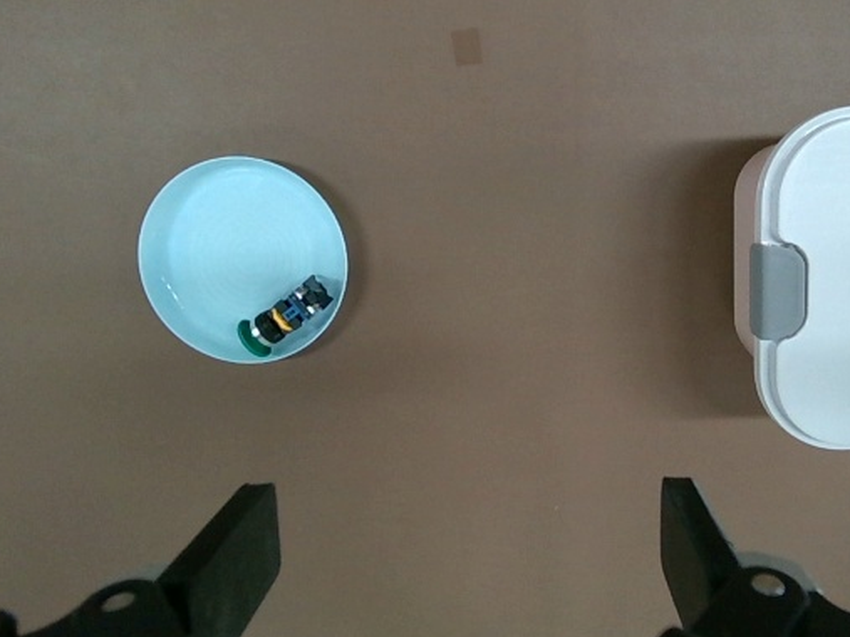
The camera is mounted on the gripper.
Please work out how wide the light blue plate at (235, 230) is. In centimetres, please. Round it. 18 centimetres
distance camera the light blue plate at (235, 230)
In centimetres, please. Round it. 58 centimetres
